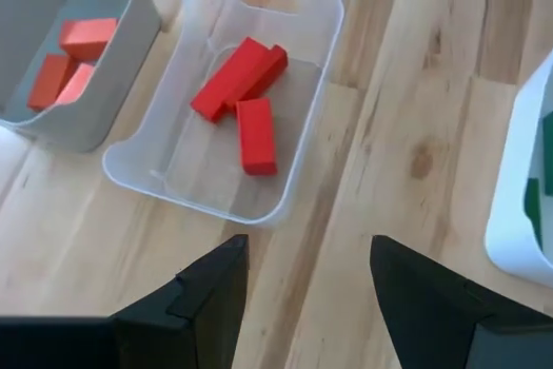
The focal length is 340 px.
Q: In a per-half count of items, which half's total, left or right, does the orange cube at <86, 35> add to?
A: left
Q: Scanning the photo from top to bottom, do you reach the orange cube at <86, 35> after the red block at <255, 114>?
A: no
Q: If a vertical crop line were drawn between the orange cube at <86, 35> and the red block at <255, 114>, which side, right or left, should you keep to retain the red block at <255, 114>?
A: right
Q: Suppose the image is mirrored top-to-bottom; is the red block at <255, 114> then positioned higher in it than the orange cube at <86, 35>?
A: yes
